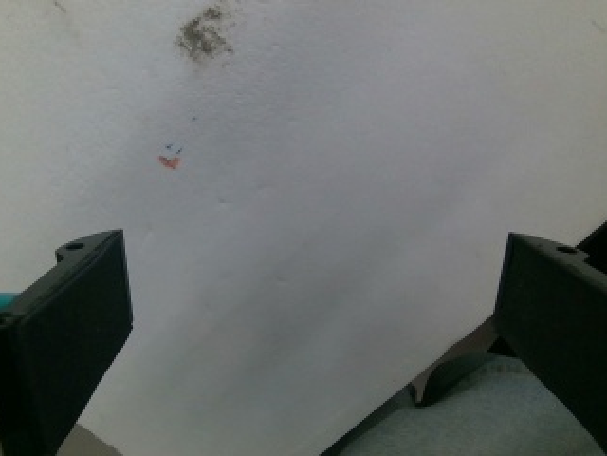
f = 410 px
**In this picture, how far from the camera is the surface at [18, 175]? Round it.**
approximately 7 in

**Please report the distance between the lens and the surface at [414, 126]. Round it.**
approximately 7 in

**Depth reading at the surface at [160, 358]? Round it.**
approximately 8 in

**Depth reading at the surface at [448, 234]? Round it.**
approximately 7 in

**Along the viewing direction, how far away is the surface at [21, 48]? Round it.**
approximately 7 in

